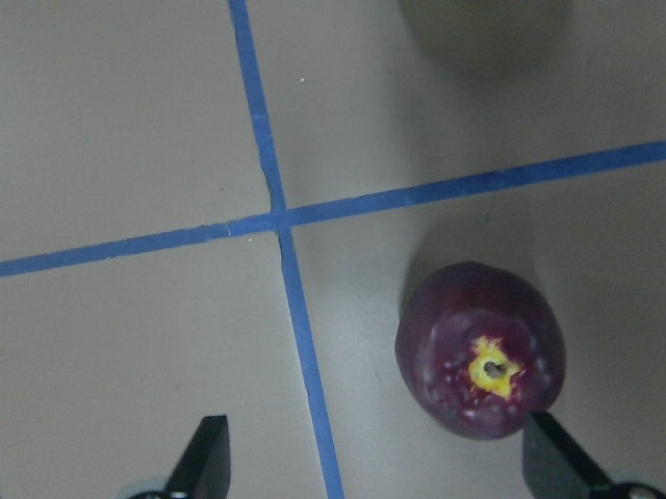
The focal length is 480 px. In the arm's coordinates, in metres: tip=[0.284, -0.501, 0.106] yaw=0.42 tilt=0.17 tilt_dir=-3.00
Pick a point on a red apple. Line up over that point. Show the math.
Red apple: pixel (480, 343)
Where the gripper would land: (392, 342)
Gap right in the picture ≈ 0.039 m
Gap up in the picture ≈ 0.018 m
Picture right, in the arm's axes = (cos(yaw), sin(yaw)) = (cos(0.42), sin(0.42)) = (0.913, 0.408)
Picture up, in the arm's axes = (-sin(yaw), cos(yaw)) = (-0.408, 0.913)
Move = gap right · picture right + gap up · picture up = 0.039 · (0.913, 0.408) + 0.018 · (-0.408, 0.913) = (0.028, 0.032) m
Target = tip + move = (0.284, -0.501) + (0.028, 0.032) = (0.312, -0.469) m
Distance to move = √(0.028² + 0.032²) = 0.043 m
Lined up before moving (within 0.02 m)? 0.043 ≥ 0.02, so no
